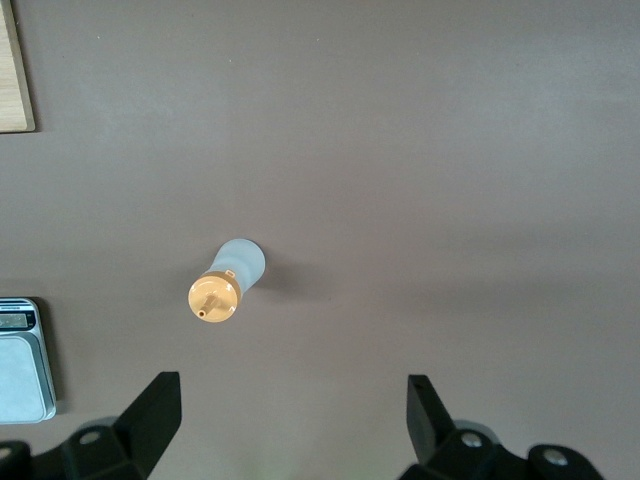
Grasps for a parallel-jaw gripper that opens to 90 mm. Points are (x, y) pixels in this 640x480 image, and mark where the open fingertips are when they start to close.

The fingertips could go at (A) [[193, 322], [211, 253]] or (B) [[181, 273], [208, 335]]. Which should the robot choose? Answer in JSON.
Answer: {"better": "A", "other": "slips"}

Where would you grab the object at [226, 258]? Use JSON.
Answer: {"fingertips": [[191, 271], [244, 313]]}

